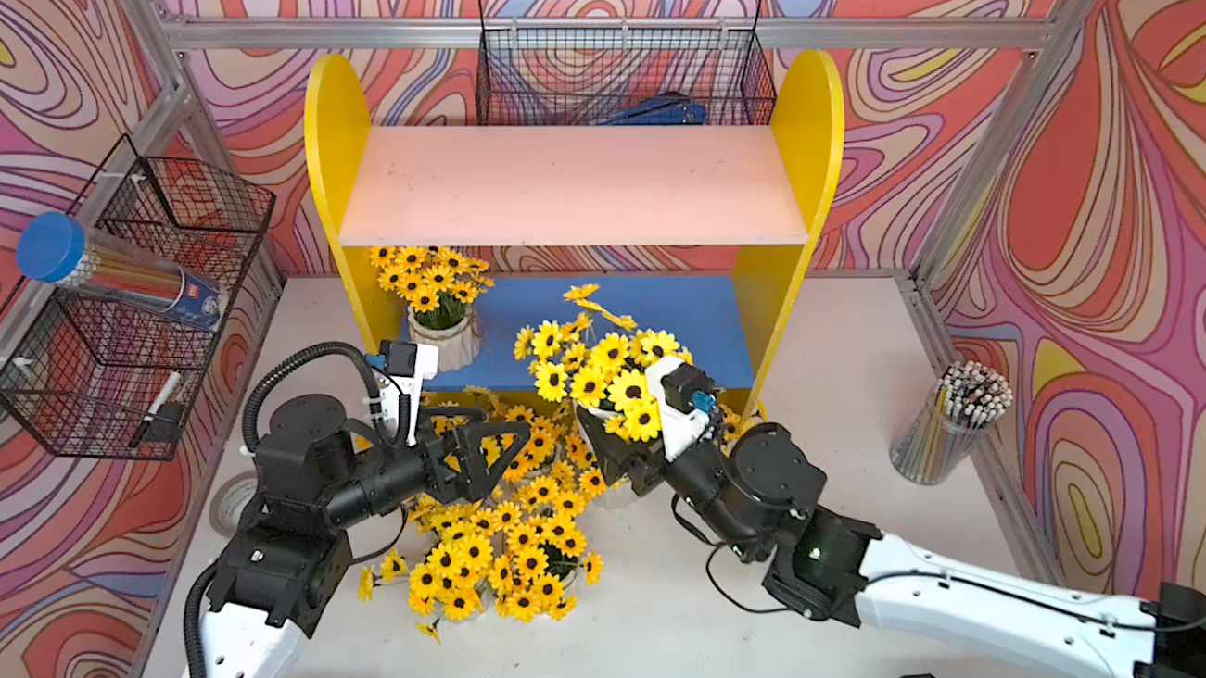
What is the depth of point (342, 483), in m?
0.55
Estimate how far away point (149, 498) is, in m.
0.90
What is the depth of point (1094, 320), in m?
0.86
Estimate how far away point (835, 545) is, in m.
0.58
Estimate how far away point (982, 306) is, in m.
1.10
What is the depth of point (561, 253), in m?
1.23
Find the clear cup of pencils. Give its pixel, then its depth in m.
(964, 403), 0.837 m
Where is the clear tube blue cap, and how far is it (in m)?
(55, 248), 0.640 m
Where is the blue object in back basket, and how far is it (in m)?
(674, 109), 0.898 m
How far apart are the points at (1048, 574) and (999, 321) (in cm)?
37.4
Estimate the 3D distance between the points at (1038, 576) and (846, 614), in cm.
55.5
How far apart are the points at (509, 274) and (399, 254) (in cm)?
47.1
